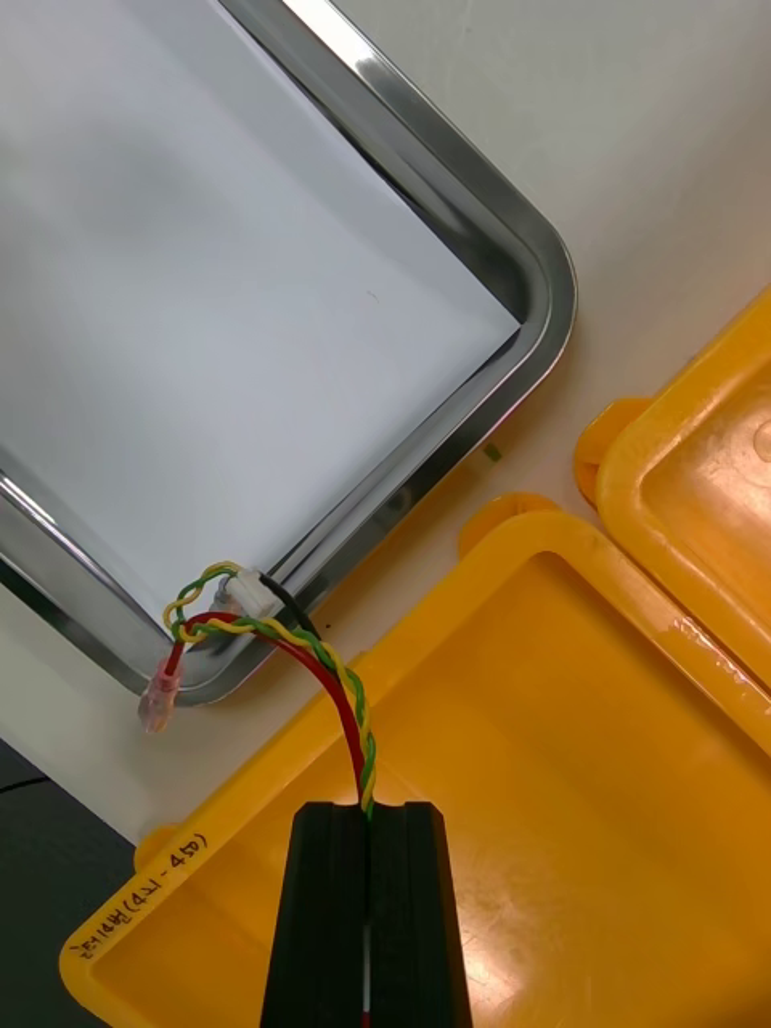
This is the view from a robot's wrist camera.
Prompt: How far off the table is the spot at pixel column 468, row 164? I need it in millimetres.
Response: 33

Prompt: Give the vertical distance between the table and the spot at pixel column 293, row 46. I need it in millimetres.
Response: 16

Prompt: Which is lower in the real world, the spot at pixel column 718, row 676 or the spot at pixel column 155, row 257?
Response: spot at pixel column 155, row 257

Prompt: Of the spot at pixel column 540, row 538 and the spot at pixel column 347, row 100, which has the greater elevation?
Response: spot at pixel column 540, row 538

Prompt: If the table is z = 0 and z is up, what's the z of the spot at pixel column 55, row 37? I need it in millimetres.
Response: 0

